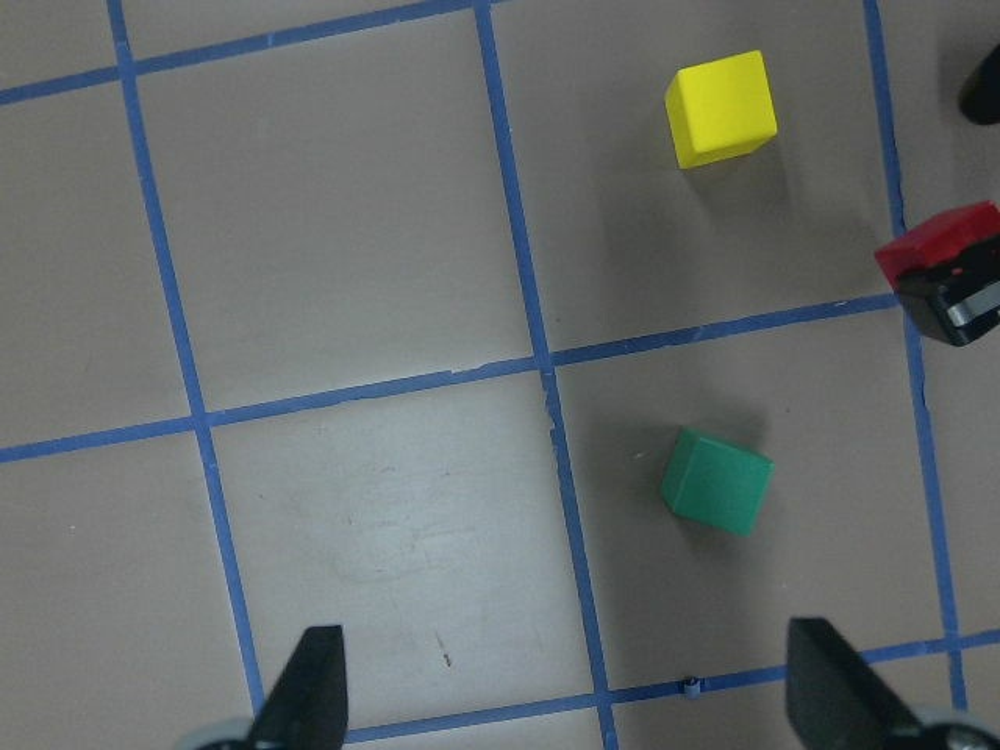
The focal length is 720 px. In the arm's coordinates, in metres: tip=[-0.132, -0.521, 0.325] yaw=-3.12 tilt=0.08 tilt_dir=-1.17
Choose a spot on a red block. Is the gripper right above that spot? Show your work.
Red block: pixel (953, 230)
Spot straight below the gripper: (542, 446)
Error right in the image: about 0.222 m
Error up in the image: about 0.123 m
Image right, in the arm's axes = (cos(yaw), sin(yaw)) = (cos(-3.12), sin(-3.12)) = (-1.000, -0.022)
Image up, in the arm's axes = (-sin(yaw), cos(yaw)) = (0.022, -1.000)
Move = error right * image right + error up * image up = 0.222 * (-1.000, -0.022) + 0.123 * (0.022, -1.000) = (-0.219, -0.128) m
Goal = tip + move = (-0.132, -0.521) + (-0.219, -0.128) = (-0.351, -0.649) m
Distance to move = sqrt((-0.219)^2 + (-0.128)^2) = 0.254 m
Lined up (within 0.02 m)? 0.254 >= 0.02, so no
